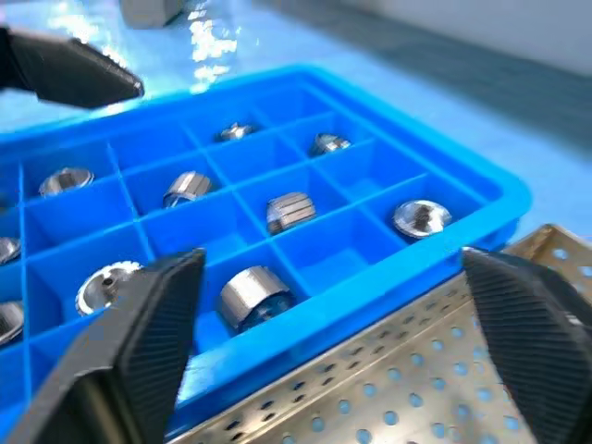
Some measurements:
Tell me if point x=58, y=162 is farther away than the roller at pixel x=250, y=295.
Yes
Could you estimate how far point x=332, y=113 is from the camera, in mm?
Around 283 mm
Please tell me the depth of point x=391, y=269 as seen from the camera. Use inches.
Around 5.8 in
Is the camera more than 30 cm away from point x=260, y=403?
No
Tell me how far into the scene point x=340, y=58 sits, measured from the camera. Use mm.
Around 461 mm
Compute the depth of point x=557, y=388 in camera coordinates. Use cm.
Around 6.5 cm
